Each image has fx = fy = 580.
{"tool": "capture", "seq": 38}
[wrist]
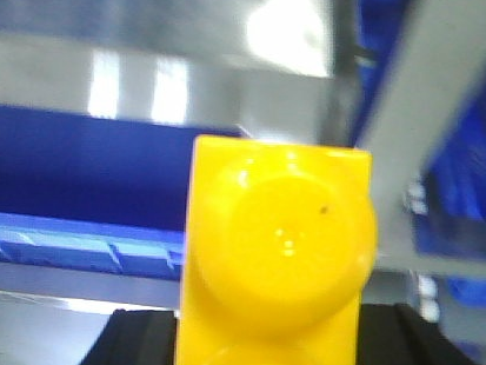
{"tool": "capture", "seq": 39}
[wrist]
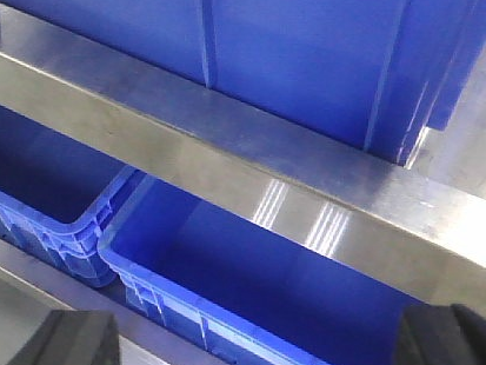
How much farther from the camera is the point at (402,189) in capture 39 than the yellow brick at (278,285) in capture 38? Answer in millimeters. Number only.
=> 213
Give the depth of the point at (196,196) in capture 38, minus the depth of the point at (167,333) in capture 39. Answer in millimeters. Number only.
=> -671
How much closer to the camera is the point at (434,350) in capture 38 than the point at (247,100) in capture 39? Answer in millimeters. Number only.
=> 252
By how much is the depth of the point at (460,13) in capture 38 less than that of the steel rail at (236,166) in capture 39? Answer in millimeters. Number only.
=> 57
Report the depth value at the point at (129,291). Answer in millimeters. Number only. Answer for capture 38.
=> 818
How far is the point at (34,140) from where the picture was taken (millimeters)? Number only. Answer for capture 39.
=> 958
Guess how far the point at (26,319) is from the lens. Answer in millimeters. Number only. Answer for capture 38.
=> 1047
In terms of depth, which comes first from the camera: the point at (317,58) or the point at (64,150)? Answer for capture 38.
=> point at (317,58)
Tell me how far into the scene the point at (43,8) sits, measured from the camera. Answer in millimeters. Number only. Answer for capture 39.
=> 387
